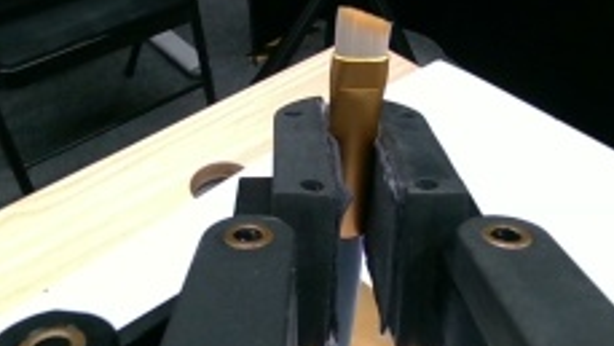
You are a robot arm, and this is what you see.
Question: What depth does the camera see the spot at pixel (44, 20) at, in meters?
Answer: about 0.973 m

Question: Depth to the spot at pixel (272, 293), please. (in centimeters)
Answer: about 6.4 cm

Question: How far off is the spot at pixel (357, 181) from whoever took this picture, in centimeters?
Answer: about 10.4 cm

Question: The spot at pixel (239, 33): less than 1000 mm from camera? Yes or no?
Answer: no

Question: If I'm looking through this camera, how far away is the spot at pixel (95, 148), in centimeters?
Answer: about 133.4 cm

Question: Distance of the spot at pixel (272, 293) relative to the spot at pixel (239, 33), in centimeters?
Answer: about 170.2 cm

